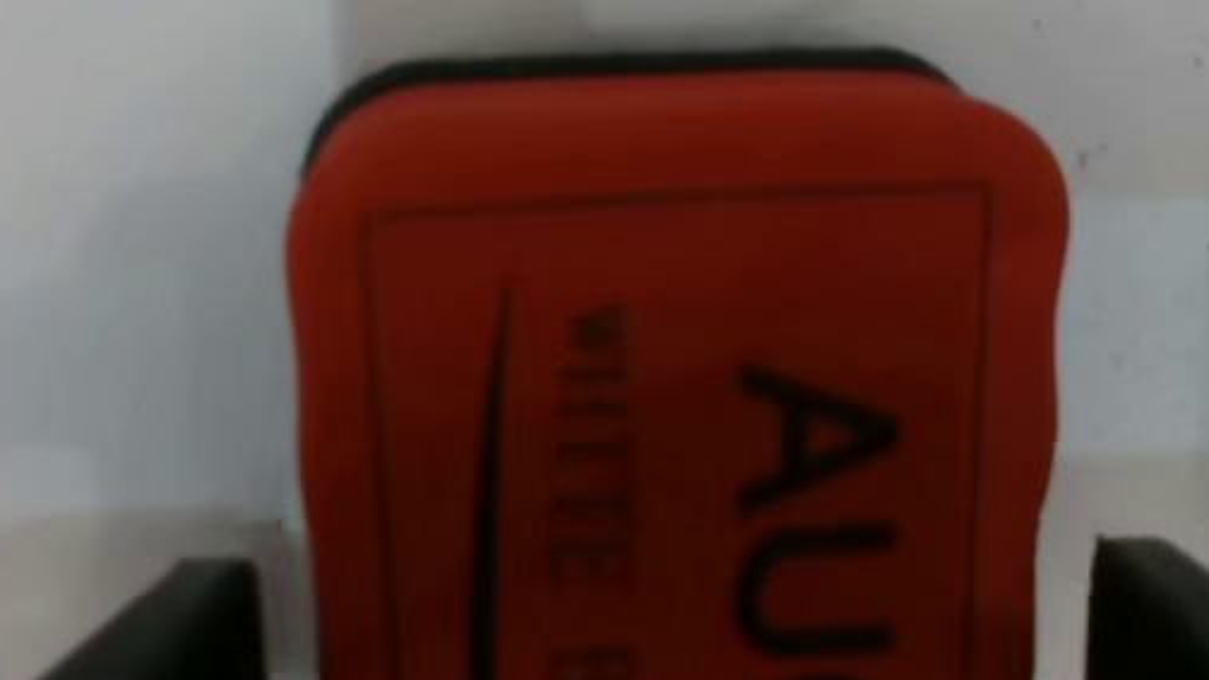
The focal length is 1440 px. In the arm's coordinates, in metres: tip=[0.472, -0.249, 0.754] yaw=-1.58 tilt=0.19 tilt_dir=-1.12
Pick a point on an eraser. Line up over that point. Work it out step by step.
Eraser: at (676, 443)
Going straight down, the gripper lands at: (678, 631)
Offset right in the image ≈ 0.000 m
Offset up in the image ≈ 0.017 m
Image right, in the arm's axes = (cos(yaw), sin(yaw)) = (cos(-1.58), sin(-1.58)) = (-0.009, -1.000)
Image up, in the arm's axes = (-sin(yaw), cos(yaw)) = (1.000, -0.009)
Move = offset right * image right + offset up * image up = 0.000 * (-0.009, -1.000) + 0.017 * (1.000, -0.009) = (0.017, 0.000) m
New position = tip + move = (0.472, -0.249) + (0.017, 0.000) = (0.489, -0.249) m
Distance to move = sqrt(0.017^2 + 0.000^2) = 0.017 m
Lined up to begin with (within 0.02 m)? 0.017 < 0.02, so yes
